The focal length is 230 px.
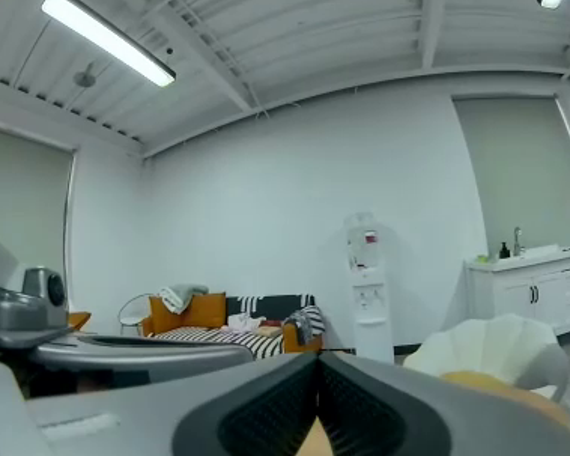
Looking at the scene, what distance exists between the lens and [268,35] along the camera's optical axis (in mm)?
1651

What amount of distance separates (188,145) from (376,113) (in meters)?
2.37

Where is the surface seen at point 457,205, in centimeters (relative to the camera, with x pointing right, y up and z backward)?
(149.1, 21.9, -164.3)

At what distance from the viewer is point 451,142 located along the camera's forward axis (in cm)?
171.7

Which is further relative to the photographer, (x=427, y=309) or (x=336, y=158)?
(x=336, y=158)

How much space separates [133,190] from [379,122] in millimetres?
3248

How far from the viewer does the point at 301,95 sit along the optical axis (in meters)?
2.20

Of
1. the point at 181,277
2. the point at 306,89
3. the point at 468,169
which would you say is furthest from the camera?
the point at 181,277

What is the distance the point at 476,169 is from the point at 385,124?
971 millimetres

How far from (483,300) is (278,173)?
2.16 metres

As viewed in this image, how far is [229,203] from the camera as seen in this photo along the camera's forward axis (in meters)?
2.55

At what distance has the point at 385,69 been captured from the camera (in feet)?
6.08

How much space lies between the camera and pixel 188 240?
107.35 inches

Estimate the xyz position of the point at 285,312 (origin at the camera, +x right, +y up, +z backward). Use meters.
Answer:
(-0.012, -0.780, -2.039)

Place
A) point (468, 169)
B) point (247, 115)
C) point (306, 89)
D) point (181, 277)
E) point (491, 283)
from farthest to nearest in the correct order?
point (181, 277), point (247, 115), point (306, 89), point (468, 169), point (491, 283)

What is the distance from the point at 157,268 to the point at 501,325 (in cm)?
357.2

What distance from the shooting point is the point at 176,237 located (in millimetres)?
2813

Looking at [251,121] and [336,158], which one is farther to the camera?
[251,121]

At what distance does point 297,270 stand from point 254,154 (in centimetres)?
134.2

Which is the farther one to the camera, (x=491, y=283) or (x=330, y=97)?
(x=330, y=97)

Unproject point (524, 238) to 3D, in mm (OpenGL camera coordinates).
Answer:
(2157, -63, -1411)

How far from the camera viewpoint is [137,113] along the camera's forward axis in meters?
2.44

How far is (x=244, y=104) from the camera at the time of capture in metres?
2.33
